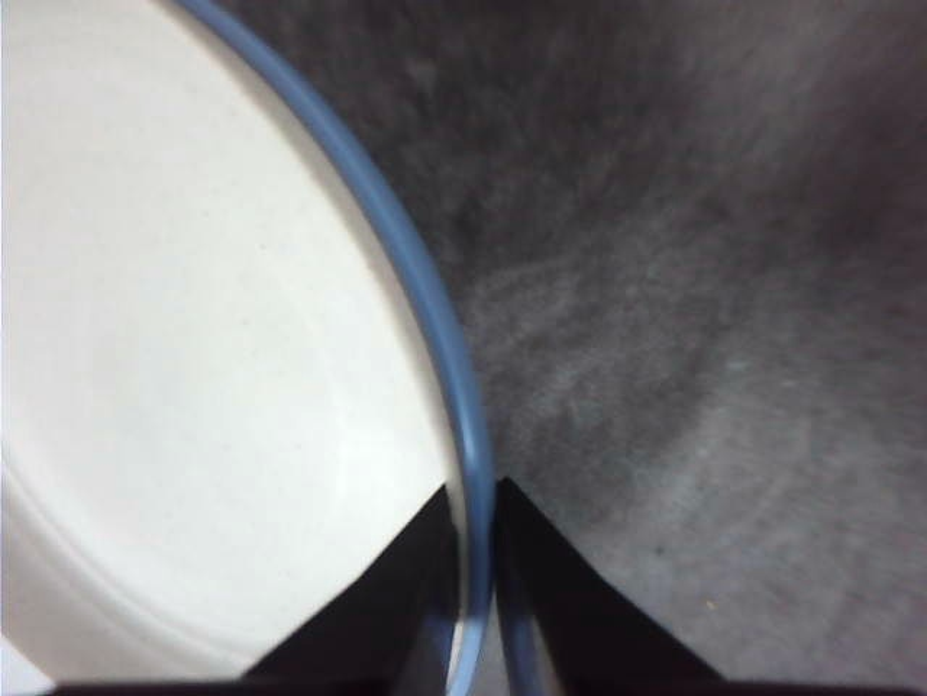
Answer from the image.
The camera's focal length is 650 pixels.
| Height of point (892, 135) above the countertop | 0.0 inches |
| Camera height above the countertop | 6.0 inches |
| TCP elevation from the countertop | 2.1 inches |
